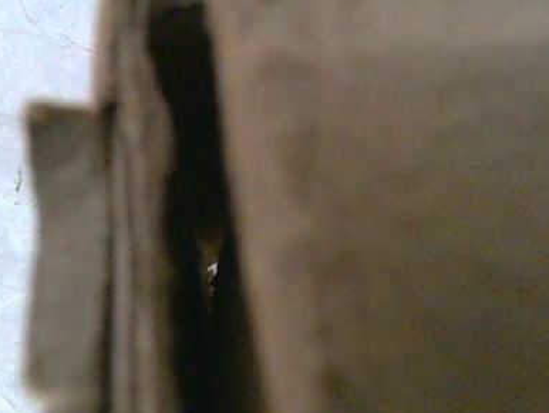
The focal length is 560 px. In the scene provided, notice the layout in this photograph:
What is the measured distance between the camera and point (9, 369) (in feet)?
0.80

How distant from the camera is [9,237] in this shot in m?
0.26

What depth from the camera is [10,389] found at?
0.791 ft

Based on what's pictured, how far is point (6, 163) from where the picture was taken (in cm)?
26.2

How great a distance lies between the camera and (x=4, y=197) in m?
0.26

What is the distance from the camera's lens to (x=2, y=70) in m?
0.27

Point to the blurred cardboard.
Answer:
[447, 279]
